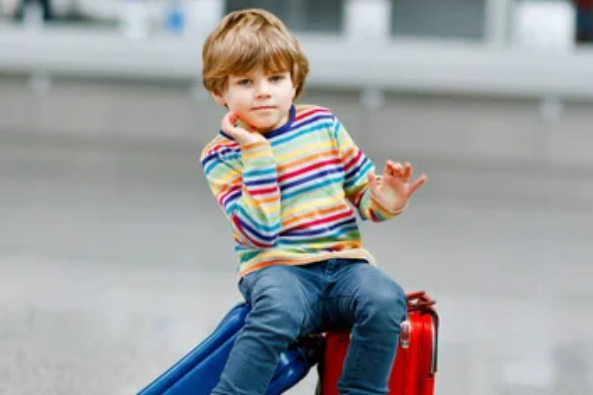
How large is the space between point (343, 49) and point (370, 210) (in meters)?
9.43

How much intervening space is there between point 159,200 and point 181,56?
110 inches

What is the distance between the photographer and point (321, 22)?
14595mm

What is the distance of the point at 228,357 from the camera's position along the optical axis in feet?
10.5

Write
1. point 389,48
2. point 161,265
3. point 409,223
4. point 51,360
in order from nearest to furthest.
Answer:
1. point 51,360
2. point 161,265
3. point 409,223
4. point 389,48

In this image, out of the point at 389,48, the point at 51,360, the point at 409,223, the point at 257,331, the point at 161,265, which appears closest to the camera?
the point at 257,331

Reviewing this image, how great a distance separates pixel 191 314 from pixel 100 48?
312 inches

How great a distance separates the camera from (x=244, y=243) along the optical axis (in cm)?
329

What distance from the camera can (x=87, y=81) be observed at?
13.4 meters

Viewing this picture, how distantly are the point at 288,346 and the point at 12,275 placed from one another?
339cm

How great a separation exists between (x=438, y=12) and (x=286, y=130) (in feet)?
36.7

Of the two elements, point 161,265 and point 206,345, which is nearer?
point 206,345

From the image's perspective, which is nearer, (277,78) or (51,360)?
(277,78)

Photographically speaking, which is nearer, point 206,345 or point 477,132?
point 206,345

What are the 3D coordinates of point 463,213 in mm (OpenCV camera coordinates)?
(1187, 113, 10493)

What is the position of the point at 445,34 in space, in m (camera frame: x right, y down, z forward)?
(1.44, -1.58, 14.23)

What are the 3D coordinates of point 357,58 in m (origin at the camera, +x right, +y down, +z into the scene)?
(0.52, -1.19, 12.59)

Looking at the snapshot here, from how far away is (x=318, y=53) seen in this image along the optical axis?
12600 mm

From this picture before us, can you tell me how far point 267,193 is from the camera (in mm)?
3139

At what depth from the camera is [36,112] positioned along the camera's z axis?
13.6m

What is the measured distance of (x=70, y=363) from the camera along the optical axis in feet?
14.8

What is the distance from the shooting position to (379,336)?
3143mm

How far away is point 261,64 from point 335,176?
31 cm
